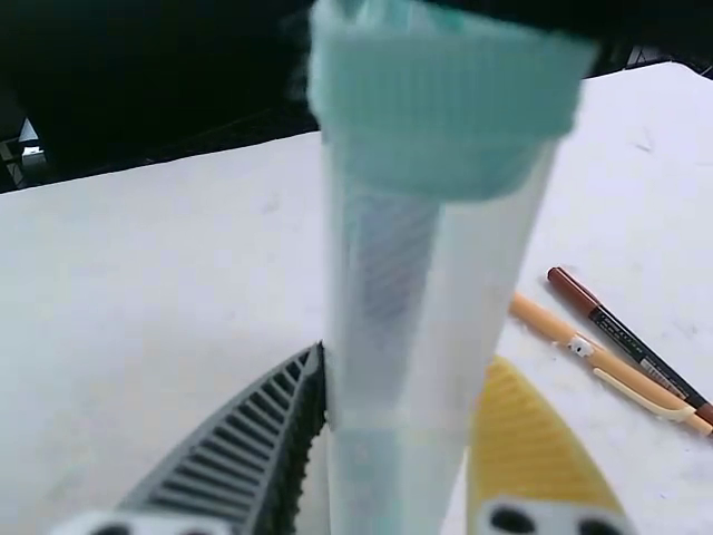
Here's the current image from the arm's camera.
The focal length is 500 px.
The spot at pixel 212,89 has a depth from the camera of 694 mm.
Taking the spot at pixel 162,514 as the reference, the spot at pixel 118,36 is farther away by 519 mm.
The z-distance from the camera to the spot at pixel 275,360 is 299 mm.
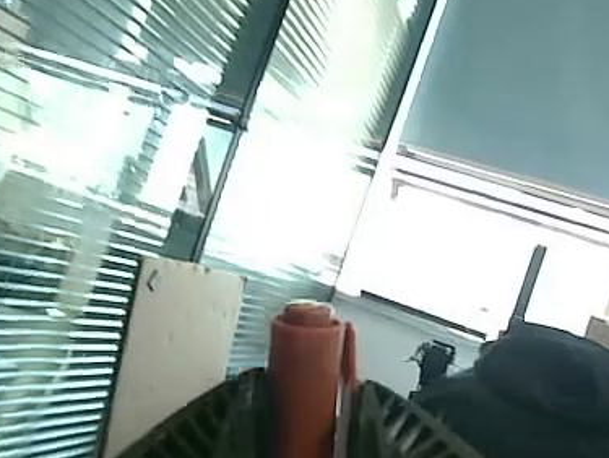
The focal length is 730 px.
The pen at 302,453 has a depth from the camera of 125 mm.
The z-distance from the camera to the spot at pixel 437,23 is 2472 mm.
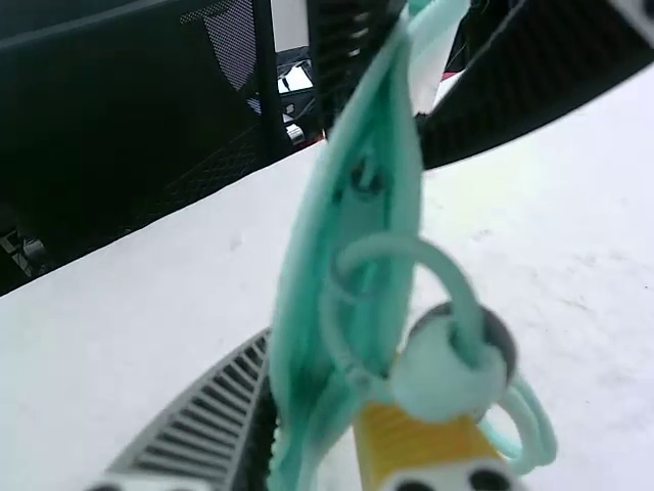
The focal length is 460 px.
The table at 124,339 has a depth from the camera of 393 mm.
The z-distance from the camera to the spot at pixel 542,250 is 367 mm.
